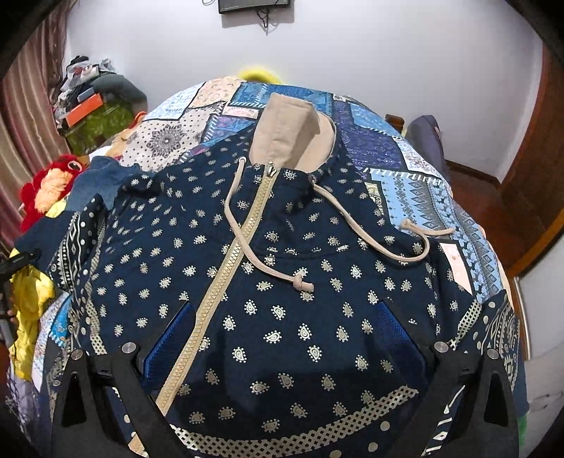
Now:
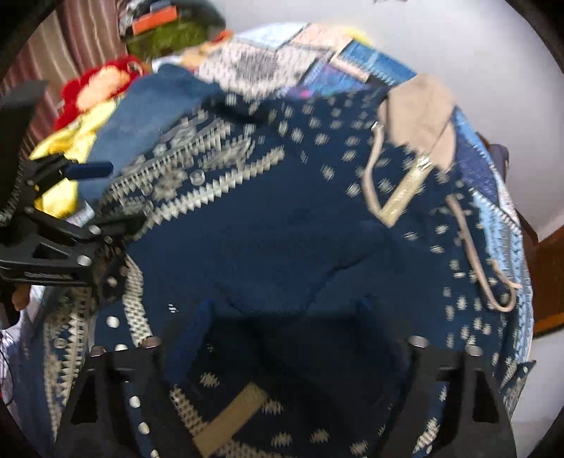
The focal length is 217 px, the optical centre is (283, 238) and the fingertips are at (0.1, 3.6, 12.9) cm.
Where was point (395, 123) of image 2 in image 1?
[254, 148]
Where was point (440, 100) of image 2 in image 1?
[286, 113]
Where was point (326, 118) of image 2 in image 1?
[204, 168]
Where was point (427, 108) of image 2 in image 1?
[274, 125]
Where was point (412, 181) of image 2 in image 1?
[264, 189]
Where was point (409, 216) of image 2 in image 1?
[267, 219]
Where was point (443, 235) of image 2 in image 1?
[316, 221]
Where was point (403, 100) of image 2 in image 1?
[261, 126]
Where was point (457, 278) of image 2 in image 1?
[342, 251]
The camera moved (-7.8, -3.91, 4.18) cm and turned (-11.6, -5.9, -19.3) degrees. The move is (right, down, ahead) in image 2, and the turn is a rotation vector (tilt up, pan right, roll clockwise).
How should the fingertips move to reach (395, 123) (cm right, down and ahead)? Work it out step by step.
Match in image 1: (254, 148)
Lens distortion: too large to triangulate
Depth ~ 17.5 cm
Right of the camera ~ 11.3 cm
Down from the camera ~ -11.6 cm
From the fingertips = (right, down, depth) - fingertips = (11.3, -11.6, 17.5) - (0.1, 3.6, 12.9) = (11.2, -15.2, 4.6) cm
Would the fingertips close on that exact spot? no
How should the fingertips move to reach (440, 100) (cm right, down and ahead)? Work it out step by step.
Match in image 1: (286, 113)
Lens distortion: too large to triangulate
Depth ~ 15.3 cm
Right of the camera ~ 17.2 cm
Down from the camera ~ -15.1 cm
From the fingertips = (right, down, depth) - fingertips = (17.2, -15.1, 15.3) - (0.1, 3.6, 12.9) = (17.1, -18.7, 2.4) cm
Would the fingertips close on that exact spot? no
